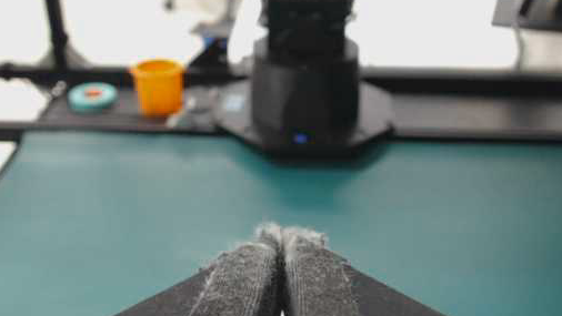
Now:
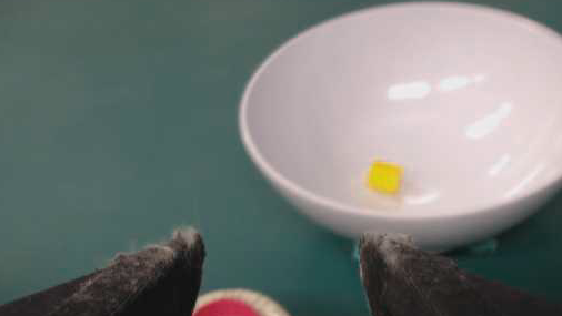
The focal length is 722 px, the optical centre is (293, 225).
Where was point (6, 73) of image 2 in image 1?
[3, 278]
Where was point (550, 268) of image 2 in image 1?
out of view
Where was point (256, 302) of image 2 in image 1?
out of view
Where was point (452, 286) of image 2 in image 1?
on the gripper
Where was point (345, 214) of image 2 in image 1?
out of view
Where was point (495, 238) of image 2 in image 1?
out of view
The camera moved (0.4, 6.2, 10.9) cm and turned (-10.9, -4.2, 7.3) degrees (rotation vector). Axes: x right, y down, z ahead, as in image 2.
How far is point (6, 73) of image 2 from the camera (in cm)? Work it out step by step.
Match in image 1: (3, 278)
Lens distortion: small
With the camera's turn undone = (3, 278) rotated by (10.9, 4.2, -7.3) degrees = (63, 173)
Disparity in y = 173 - 73 = 100 px
Pixels from centre = 173 - 225 = -52 px
Depth = (focal length * move down - pixels from centre * move ahead) / disparity = (722 * 6.2 - (-52) * 10.9) / 100 = (4476.4 - (-566.8)) / 100 = 5043.2 / 100 = 50.4 cm
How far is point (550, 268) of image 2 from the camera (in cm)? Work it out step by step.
Match in image 1: out of view, so can't triangulate
Depth ≈ 32.2 cm
